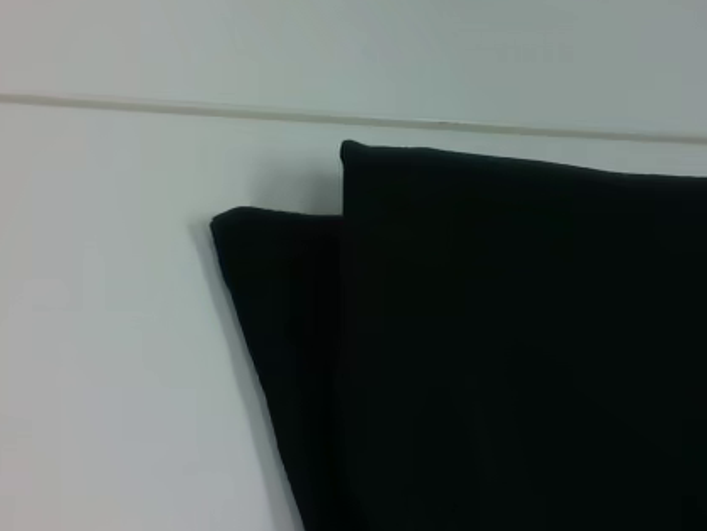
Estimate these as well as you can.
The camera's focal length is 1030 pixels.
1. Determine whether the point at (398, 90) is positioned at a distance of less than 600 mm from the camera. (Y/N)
Y
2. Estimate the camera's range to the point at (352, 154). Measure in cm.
32.4
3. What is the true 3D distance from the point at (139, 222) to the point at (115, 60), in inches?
2.7
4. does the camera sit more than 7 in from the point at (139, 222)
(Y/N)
Y
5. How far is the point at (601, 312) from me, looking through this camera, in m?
0.318
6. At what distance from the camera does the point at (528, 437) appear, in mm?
277
